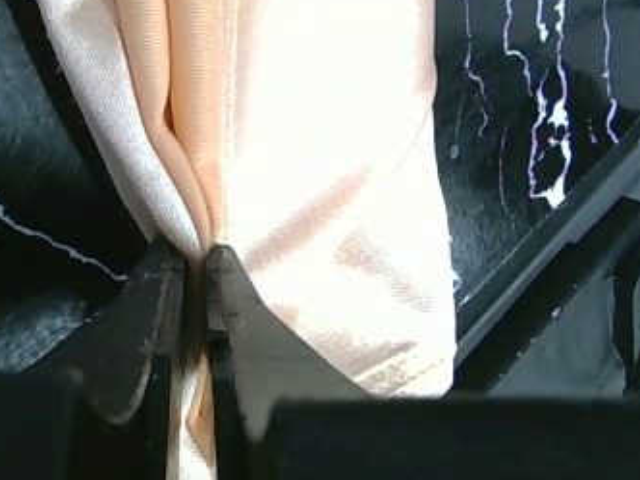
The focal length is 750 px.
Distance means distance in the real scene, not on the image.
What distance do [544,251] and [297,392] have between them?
0.723ft

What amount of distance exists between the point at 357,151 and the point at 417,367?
0.067 meters

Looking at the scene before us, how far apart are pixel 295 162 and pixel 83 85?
0.163 ft

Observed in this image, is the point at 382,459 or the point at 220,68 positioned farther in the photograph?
the point at 220,68

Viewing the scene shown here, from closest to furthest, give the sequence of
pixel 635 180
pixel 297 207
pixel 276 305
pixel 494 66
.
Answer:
1. pixel 276 305
2. pixel 297 207
3. pixel 494 66
4. pixel 635 180

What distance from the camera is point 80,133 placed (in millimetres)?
128

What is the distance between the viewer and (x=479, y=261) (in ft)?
0.790

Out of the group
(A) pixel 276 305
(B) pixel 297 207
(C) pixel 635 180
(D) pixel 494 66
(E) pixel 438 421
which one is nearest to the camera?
(E) pixel 438 421

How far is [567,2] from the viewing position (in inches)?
9.05

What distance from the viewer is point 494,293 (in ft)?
0.854

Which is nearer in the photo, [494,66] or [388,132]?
[388,132]

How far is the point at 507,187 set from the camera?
0.239 metres

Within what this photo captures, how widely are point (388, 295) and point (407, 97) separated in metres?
0.047

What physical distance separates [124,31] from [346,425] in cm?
8.9

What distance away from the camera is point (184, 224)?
0.128 m

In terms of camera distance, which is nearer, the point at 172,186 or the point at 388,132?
the point at 172,186

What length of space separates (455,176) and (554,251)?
9.6 cm

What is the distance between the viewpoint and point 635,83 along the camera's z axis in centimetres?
28.0

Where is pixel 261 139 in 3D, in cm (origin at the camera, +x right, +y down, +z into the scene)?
(-1.1, -1.9, 14.2)

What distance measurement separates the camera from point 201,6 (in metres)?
0.115

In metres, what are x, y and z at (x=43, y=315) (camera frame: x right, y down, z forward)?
(-0.051, 0.014, 0.135)

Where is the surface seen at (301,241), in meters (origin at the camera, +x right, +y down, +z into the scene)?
(-0.004, 0.000, 0.158)

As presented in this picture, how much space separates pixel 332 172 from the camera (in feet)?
0.521
